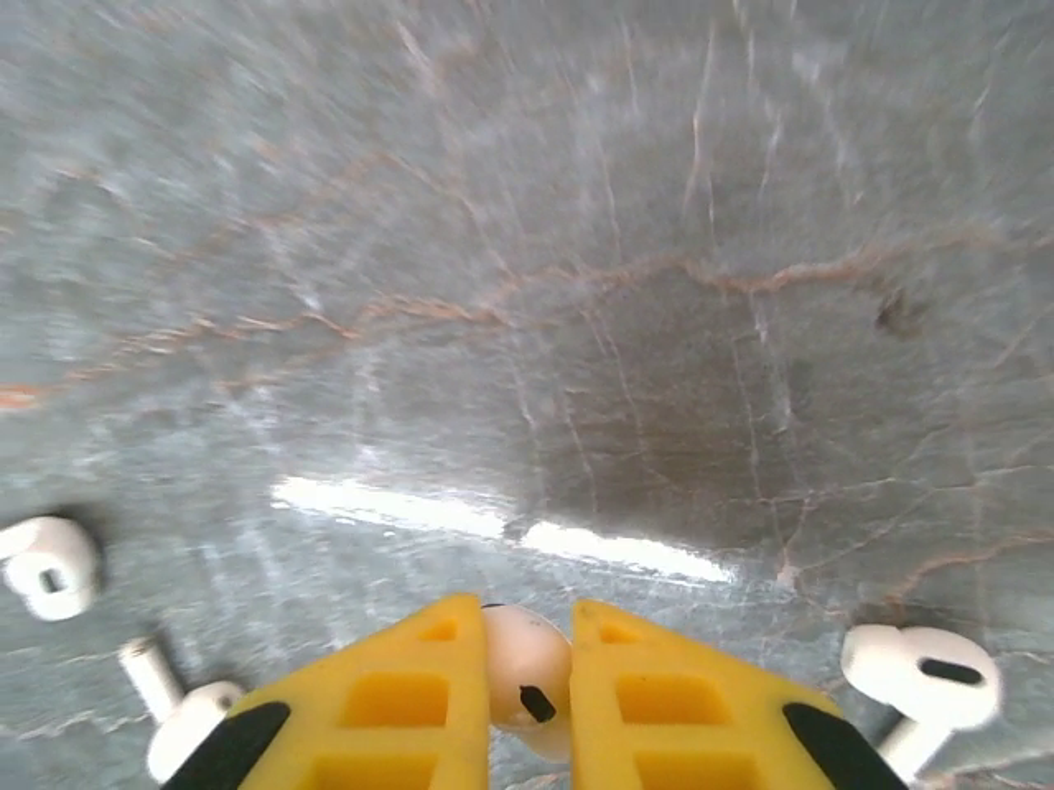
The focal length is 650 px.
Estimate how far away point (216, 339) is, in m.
0.13
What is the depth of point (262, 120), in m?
0.12
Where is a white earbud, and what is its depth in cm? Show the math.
Location: (50, 555)
Endpoints: (50, 517), (50, 619)
Size in pixels = 619 - 517 = 102 px
Physical size: about 2.3 cm
Depth = focal length * physical size / size in pixels = 650 * 2.3 / 102 = 14.7 cm
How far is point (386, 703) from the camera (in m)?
0.07
